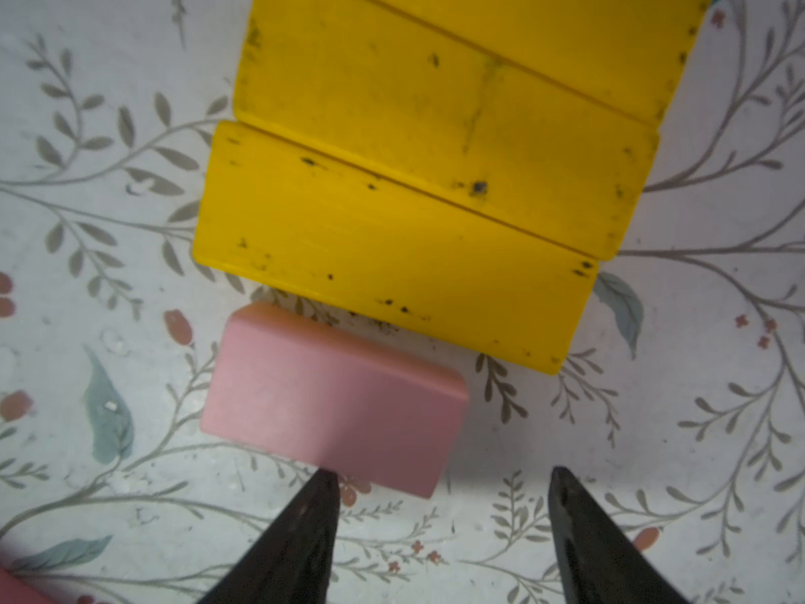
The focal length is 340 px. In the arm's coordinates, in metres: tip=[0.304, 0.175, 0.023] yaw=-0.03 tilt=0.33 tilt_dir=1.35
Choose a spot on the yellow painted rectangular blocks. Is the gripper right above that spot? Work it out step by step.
Yellow painted rectangular blocks: at (410, 236)
Going straight down, the gripper lands at: (444, 467)
Offset right in the image ≈ -0.010 m
Offset up in the image ≈ 0.065 m
Image right, in the arm's axes = (cos(yaw), sin(yaw)) = (cos(-0.03), sin(-0.03)) = (1.000, -0.030)
Image up, in the arm's axes = (-sin(yaw), cos(yaw)) = (0.030, 1.000)
Move = offset right × image right + offset up × image up = -0.010 × (1.000, -0.030) + 0.065 × (0.030, 1.000) = (-0.008, 0.065) m
Goal = tip + move = (0.304, 0.175) + (-0.008, 0.065) = (0.296, 0.240) m
Length of the move = √((-0.008)² + 0.065²) = 0.065 m
Lined up (within 0.02 m)? 0.065 ≥ 0.02, so no
